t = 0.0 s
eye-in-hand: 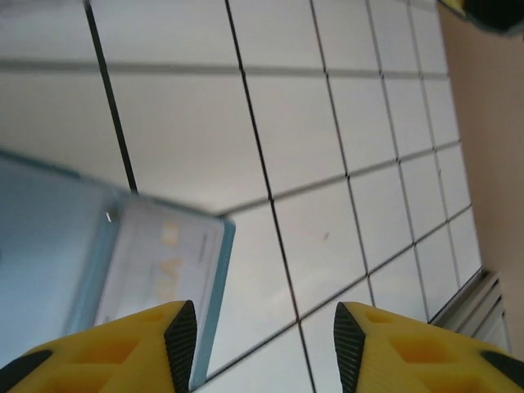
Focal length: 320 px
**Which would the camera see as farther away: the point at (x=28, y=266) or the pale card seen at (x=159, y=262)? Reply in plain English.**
The pale card seen at (x=159, y=262), I'd say.

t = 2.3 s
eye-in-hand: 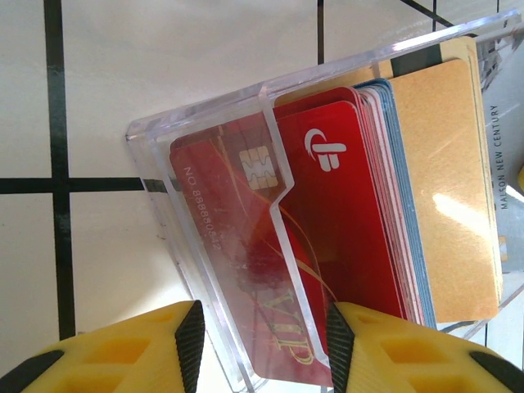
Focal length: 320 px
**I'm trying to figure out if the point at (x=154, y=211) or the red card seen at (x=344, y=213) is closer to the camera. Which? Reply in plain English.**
The red card seen at (x=344, y=213) is nearer the lens.

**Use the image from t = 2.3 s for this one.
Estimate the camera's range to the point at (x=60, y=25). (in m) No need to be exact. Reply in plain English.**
Close to 0.08 metres.

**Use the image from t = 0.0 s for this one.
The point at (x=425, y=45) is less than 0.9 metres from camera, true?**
yes

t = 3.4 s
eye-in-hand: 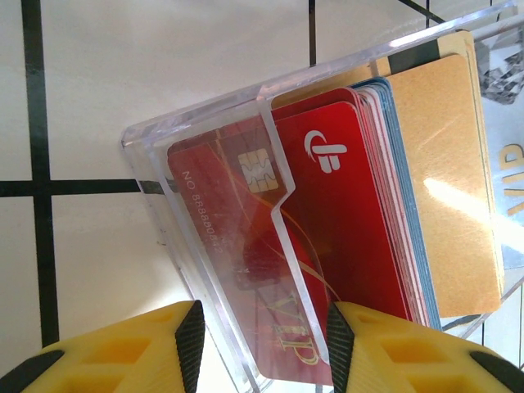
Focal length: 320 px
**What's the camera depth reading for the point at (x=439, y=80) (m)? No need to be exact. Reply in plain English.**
About 0.09 metres.

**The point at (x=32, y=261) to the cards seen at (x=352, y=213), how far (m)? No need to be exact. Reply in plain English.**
roughly 0.08 metres

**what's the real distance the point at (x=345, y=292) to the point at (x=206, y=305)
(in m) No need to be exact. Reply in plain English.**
Looks like 0.05 metres.

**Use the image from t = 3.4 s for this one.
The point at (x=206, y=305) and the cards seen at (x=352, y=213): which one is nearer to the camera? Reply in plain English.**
Should be the cards seen at (x=352, y=213).

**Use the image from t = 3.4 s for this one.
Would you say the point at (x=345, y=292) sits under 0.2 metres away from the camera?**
yes

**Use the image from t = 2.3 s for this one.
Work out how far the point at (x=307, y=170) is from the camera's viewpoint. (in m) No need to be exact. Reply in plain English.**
Somewhere near 0.08 metres.

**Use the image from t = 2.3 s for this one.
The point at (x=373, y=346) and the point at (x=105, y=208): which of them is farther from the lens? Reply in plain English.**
The point at (x=105, y=208) lies farther out.

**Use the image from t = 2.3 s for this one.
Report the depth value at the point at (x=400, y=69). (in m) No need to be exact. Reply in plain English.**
Its depth is about 0.09 metres.

